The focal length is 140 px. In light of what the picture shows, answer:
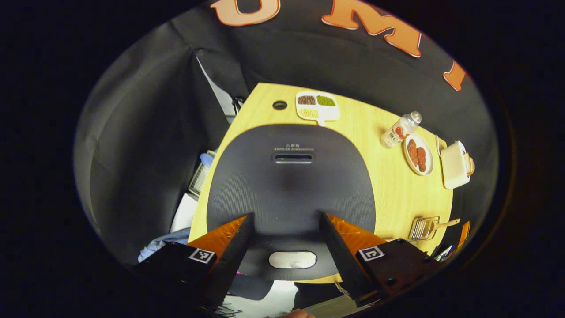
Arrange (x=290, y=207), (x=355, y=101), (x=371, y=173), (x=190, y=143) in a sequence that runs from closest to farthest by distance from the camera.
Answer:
1. (x=290, y=207)
2. (x=371, y=173)
3. (x=355, y=101)
4. (x=190, y=143)

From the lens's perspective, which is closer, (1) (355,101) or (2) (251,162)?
(2) (251,162)

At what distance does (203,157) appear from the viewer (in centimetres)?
85.0

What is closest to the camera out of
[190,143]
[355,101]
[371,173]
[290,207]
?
[290,207]

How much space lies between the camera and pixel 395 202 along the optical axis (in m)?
0.33

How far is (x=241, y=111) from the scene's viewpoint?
0.49 metres

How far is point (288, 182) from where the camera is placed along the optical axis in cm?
18.3

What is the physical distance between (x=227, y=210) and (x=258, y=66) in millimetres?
667

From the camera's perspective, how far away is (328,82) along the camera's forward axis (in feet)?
1.49

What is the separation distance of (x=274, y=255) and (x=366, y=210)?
13.6cm

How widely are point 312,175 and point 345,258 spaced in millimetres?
130

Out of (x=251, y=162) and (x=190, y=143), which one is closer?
(x=251, y=162)

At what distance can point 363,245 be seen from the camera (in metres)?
0.08

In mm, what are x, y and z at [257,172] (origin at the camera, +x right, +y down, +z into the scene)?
(-34, 16, 191)

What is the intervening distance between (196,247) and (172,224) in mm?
868

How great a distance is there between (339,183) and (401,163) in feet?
1.33

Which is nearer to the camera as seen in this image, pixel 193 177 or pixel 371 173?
pixel 371 173

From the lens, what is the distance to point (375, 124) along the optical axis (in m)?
0.44

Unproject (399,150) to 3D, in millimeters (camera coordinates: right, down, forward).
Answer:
(444, -50, 397)

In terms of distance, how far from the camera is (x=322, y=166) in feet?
0.63

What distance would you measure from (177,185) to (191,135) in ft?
1.16

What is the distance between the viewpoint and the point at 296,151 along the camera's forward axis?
20.3 cm

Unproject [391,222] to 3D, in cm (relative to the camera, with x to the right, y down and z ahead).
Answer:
(34.6, 21.5, 30.7)
